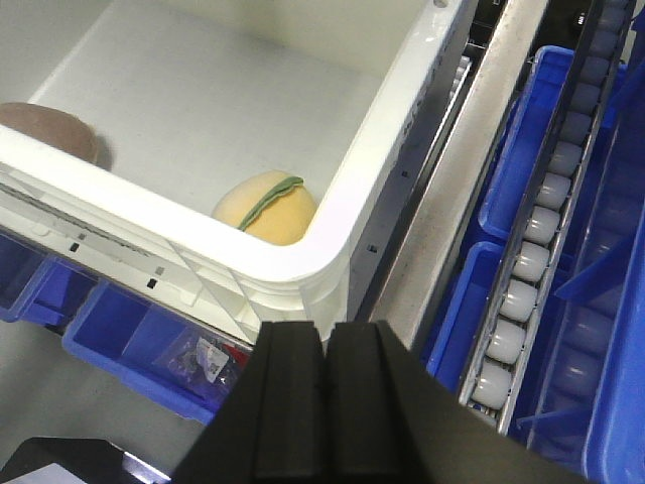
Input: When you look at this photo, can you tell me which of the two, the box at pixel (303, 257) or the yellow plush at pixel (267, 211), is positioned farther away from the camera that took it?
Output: The yellow plush
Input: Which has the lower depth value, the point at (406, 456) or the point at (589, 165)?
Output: The point at (406, 456)
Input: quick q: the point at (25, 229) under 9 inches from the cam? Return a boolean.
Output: False
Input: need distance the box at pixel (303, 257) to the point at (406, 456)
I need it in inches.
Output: ~4.8 inches
